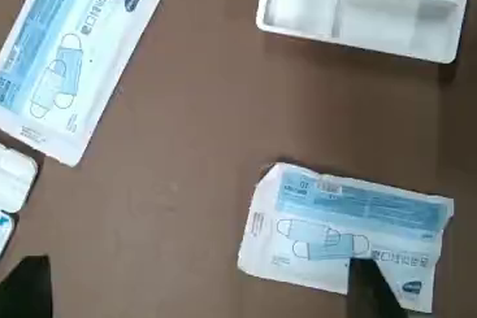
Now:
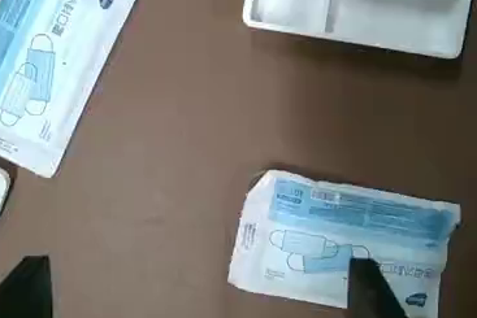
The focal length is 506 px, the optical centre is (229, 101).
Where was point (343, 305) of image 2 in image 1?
[344, 292]
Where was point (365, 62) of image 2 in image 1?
[368, 66]
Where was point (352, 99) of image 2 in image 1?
[355, 99]
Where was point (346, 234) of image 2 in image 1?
[347, 224]
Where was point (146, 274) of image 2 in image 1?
[161, 258]
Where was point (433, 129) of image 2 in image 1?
[429, 128]
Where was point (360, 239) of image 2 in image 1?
[361, 229]
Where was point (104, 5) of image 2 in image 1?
[129, 9]
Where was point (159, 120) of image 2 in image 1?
[176, 115]
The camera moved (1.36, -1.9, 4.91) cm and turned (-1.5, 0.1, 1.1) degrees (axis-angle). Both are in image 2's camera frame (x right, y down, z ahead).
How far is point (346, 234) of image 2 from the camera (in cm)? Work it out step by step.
Same point in image 1: (347, 224)
Lens distortion: small
With the camera's turn undone = (347, 224) rotated by (1.5, -0.1, -1.1) degrees = (348, 208)
Disparity in y = 208 - 234 = -26 px
Pixels from centre = 208 - 101 = 107 px
Depth = (focal length * move down - pixels from centre * move ahead) / disparity = (506 * (-1.9) - 107 * 4.91) / (-26) = (-961.4 - 525.37) / (-26) = -1486.77 / (-26) = 57.2 cm
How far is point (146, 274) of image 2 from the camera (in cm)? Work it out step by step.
Same point in image 1: (161, 258)
Lens distortion: small
With the camera's turn undone = (161, 258) rotated by (1.5, -0.1, -1.1) degrees = (164, 245)
Disparity in y = 245 - 274 = -29 px
Pixels from centre = 245 - 101 = 144 px
Depth = (focal length * move down - pixels from centre * move ahead) / disparity = (506 * (-1.9) - 144 * 4.91) / (-29) = (-961.4 - 707.04) / (-29) = -1668.44 / (-29) = 57.5 cm
